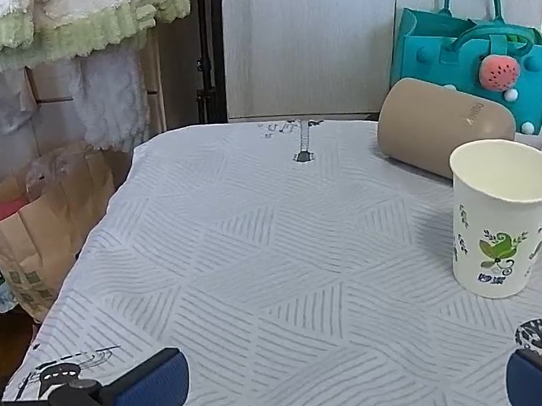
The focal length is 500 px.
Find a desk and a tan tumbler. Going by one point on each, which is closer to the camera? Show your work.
Desk: pixel (303, 292), depth ≈ 29.9 cm
Tan tumbler: pixel (442, 125), depth ≈ 39.1 cm
Compare the depths: 29.9 < 39.1
Closer to the camera: desk
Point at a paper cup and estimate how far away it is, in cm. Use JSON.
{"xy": [503, 216], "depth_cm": 25.8}
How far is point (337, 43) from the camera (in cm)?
96.3
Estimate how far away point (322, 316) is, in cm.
28.2
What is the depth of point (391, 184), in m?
0.408
